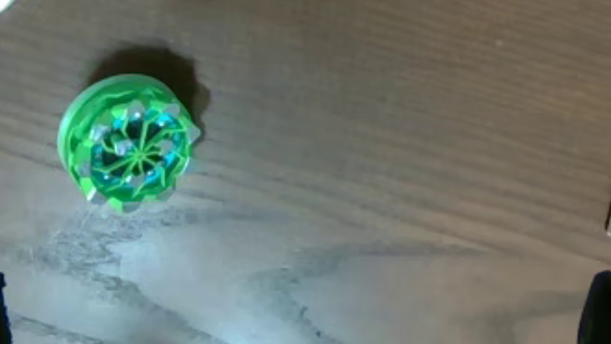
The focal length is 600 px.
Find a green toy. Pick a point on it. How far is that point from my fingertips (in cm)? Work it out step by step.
Where the fingertips would meet: pixel (281, 304), depth ≈ 9.5 cm
Green toy: pixel (126, 126), depth ≈ 22.8 cm
Ahead = object depth − fingertip depth = 22.8 − 9.5 = 13.3 cm
Right of the fingertips ≈ -6.0 cm
Down from the fingertips ≈ -2.1 cm
Distance = √(ahead² + right² + down²) = √(13.3² + (-6.0)² + (-2.1)²) = 14.7 cm
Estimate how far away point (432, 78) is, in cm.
27.7
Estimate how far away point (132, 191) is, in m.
0.236
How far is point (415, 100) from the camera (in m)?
0.277
